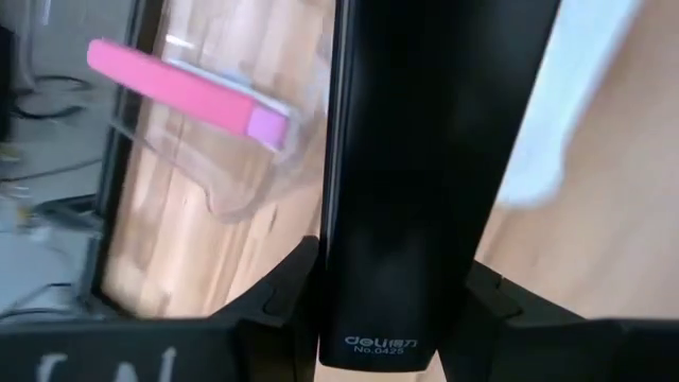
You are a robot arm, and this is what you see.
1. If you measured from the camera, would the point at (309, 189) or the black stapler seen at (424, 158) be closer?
Closer: the black stapler seen at (424, 158)
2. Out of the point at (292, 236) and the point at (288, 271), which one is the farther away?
That would be the point at (292, 236).
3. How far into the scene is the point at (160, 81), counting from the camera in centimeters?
Somewhere near 27.0 centimeters.
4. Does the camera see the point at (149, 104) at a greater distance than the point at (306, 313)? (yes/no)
Yes.
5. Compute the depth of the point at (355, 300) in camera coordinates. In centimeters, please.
I'd say 7.4 centimeters.
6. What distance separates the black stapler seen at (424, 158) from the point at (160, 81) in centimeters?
27.6 centimeters
